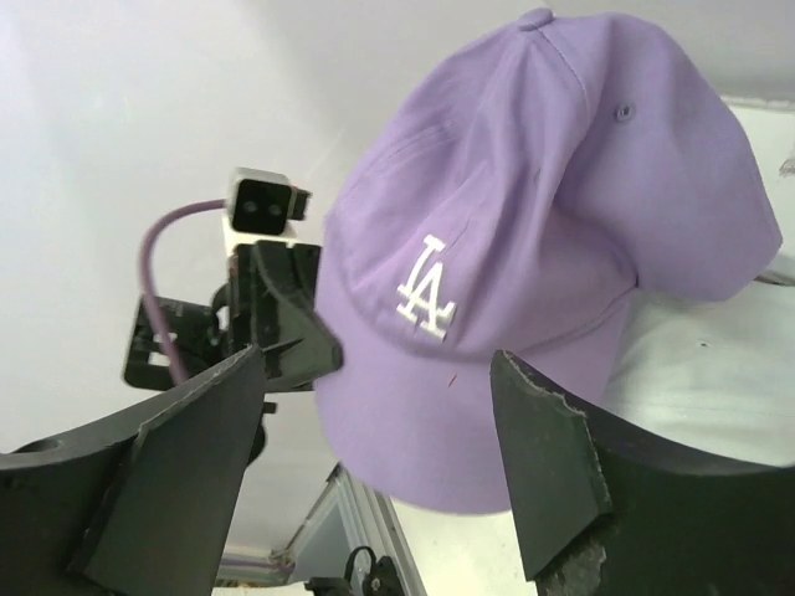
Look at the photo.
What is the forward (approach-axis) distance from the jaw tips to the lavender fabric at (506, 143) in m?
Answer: 0.074m.
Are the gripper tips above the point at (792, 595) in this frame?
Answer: Yes.
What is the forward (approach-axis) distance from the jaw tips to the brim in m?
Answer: 0.017m.
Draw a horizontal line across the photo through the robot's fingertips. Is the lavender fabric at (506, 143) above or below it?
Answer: Above.
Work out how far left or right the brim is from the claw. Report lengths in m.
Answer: 0.010m to the right.
